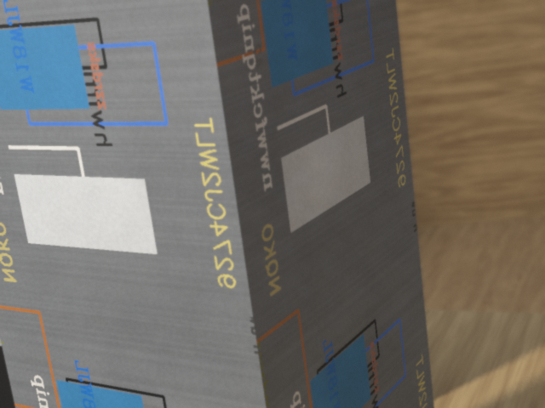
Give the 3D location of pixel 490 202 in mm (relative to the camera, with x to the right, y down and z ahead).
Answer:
(652, -4, 3056)

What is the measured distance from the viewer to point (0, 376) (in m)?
0.32

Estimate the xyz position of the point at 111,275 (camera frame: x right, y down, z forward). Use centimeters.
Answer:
(-3.3, 1.5, 20.8)

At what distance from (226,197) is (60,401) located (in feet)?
0.24

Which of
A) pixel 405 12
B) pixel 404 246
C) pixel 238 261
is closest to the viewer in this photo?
pixel 238 261

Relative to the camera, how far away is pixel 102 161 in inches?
7.86

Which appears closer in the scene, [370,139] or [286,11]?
[286,11]

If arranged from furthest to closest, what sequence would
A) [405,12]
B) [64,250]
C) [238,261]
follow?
[405,12] > [64,250] > [238,261]

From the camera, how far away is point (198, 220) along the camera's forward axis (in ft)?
0.63

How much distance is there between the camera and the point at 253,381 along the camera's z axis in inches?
7.72

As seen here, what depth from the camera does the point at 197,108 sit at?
0.601 ft

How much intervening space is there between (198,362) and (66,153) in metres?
0.05

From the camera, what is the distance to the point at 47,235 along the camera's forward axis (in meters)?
0.21

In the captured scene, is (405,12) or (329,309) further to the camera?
(405,12)

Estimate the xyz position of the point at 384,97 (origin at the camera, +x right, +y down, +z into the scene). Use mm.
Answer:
(26, -25, 234)

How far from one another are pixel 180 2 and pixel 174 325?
0.211 ft

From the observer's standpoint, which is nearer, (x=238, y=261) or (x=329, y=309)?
(x=238, y=261)

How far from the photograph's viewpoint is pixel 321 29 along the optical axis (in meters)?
0.21

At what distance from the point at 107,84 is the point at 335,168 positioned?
52mm

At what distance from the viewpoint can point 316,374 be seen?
212 millimetres

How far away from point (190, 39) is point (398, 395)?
11.1 cm

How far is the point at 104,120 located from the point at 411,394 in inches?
4.28

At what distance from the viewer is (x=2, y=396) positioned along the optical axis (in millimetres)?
320
